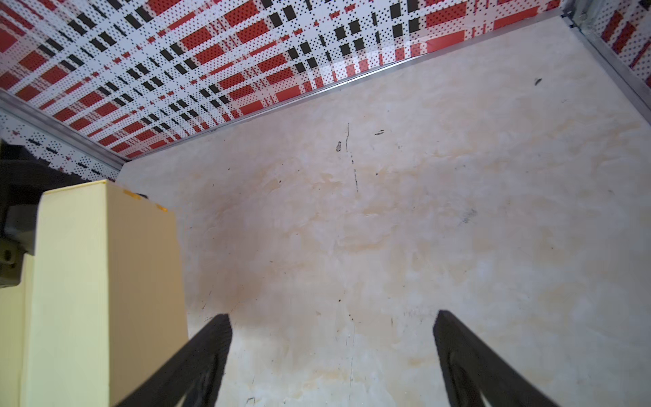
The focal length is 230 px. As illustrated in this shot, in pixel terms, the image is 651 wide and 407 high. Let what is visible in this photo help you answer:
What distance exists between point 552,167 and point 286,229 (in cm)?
36.7

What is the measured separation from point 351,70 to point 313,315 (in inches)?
18.74

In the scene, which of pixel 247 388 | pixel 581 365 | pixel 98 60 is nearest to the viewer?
pixel 581 365

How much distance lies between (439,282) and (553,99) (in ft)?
0.934

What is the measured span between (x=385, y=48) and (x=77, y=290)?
0.564 metres

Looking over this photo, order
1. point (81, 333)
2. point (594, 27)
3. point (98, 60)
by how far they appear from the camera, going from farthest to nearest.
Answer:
point (98, 60) > point (594, 27) > point (81, 333)

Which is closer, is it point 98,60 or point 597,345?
point 597,345

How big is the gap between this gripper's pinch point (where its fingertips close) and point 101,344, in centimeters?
15.8

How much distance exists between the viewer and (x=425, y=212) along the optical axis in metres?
0.310

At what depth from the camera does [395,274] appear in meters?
0.290

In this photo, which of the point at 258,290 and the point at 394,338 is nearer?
the point at 394,338

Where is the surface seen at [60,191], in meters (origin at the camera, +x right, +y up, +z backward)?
(-0.206, 0.005, -0.175)

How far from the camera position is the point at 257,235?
0.401m

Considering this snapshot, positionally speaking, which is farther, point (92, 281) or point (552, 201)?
point (552, 201)

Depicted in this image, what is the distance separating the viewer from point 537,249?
0.814 feet

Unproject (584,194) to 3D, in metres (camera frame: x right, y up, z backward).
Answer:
(0.283, 0.004, -0.253)

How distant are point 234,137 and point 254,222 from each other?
0.813 ft

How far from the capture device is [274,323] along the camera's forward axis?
12.62 inches

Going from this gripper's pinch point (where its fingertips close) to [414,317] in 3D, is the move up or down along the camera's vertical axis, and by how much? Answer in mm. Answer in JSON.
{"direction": "down", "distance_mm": 78}

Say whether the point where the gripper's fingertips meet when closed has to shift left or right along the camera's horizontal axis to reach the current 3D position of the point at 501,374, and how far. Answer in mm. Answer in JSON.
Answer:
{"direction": "right", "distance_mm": 49}

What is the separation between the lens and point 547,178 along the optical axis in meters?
0.274

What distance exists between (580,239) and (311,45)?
1.710ft

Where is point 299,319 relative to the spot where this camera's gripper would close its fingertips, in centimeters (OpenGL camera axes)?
(-4.0, -10.4, -21.6)

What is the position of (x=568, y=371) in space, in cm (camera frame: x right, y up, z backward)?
(21.1, -14.4, -20.2)

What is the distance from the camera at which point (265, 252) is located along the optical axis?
14.88 inches

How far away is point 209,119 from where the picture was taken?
0.655 meters

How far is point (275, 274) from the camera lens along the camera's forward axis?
0.354 meters
